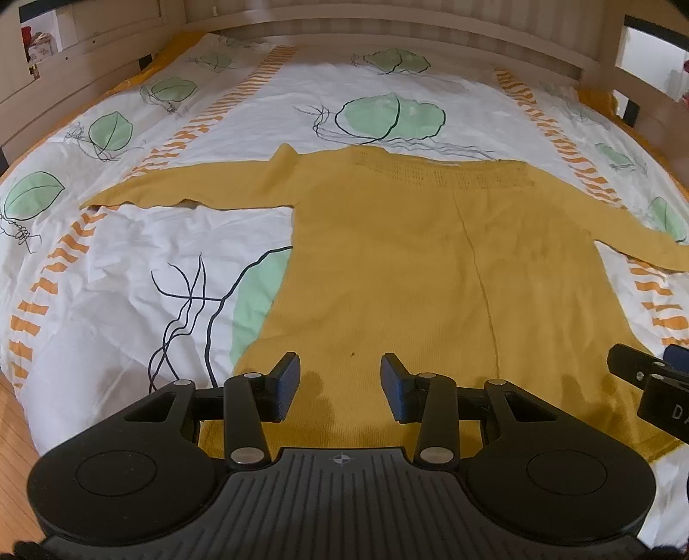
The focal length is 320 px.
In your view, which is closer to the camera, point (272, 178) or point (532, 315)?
point (532, 315)

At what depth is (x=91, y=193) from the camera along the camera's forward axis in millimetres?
443

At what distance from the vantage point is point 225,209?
38.4cm

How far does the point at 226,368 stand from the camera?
0.24 metres

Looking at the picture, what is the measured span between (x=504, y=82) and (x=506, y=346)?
3.402 ft

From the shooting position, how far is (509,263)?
311mm

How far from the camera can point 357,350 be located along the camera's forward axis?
0.25 m

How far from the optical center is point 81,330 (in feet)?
0.67

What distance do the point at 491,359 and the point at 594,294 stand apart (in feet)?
0.56

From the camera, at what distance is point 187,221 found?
1.221ft

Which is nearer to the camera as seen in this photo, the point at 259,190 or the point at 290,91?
the point at 259,190

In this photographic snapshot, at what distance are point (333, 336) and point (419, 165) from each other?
0.31 metres

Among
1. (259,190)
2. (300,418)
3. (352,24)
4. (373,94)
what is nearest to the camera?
(300,418)

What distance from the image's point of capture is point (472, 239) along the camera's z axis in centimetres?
33.7

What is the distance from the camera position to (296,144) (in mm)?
515

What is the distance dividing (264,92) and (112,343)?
0.77 metres

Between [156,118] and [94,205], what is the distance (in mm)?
383

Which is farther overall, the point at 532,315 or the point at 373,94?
the point at 373,94

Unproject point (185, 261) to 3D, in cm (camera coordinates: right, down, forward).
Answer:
(-16.9, -2.9, 31.9)

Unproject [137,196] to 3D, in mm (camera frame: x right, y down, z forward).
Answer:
(-313, -142, 407)

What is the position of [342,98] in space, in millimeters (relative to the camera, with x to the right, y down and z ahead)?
(5, -453, 671)

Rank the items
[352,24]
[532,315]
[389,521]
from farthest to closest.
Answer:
1. [352,24]
2. [532,315]
3. [389,521]

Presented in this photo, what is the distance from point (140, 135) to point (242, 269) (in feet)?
1.89
